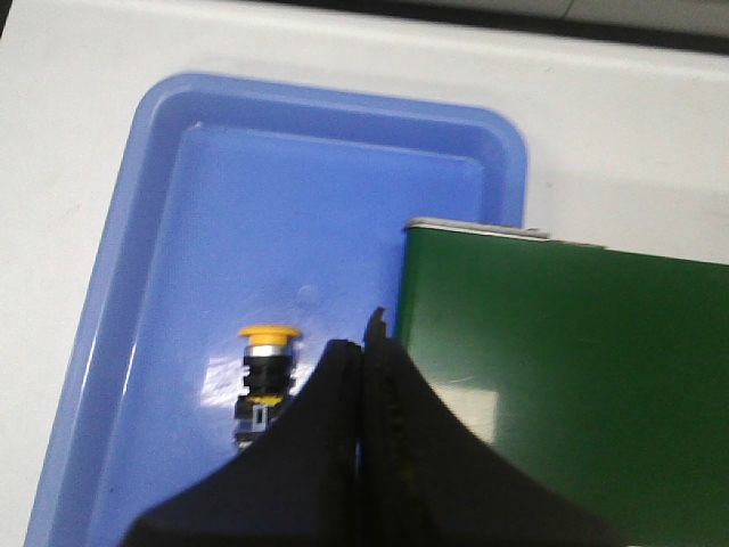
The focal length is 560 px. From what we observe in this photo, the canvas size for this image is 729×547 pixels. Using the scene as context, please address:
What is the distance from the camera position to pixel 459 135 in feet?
1.235

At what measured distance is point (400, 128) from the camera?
14.83 inches

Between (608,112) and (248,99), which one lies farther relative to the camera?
(608,112)

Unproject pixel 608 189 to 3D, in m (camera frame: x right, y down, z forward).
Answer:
(0.169, -0.040, 0.389)

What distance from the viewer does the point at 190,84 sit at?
36.8cm

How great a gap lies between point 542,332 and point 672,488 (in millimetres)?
96

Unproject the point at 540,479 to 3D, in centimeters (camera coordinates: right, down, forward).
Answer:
(8.6, 11.4, 27.8)

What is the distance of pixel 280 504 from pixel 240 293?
31.6 centimetres

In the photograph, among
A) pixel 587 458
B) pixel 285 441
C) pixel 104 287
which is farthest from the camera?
pixel 104 287

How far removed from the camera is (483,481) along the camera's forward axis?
0.218 feet

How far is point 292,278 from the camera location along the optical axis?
0.370 metres

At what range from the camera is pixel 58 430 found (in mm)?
303

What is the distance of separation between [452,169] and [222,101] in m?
0.162

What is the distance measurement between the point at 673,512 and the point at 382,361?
24.7 cm

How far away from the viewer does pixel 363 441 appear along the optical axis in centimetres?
9.1

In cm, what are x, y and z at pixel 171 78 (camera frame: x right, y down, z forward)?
(-12.8, -11.2, 37.0)

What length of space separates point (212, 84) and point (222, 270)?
122 mm

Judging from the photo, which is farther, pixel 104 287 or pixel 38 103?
pixel 38 103

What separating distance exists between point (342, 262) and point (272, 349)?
3.08 inches

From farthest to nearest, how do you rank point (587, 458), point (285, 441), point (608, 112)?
point (608, 112) → point (587, 458) → point (285, 441)

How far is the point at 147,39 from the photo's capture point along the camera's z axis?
41.2cm

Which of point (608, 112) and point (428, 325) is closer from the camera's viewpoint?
point (428, 325)

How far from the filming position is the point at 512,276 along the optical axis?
11.98 inches
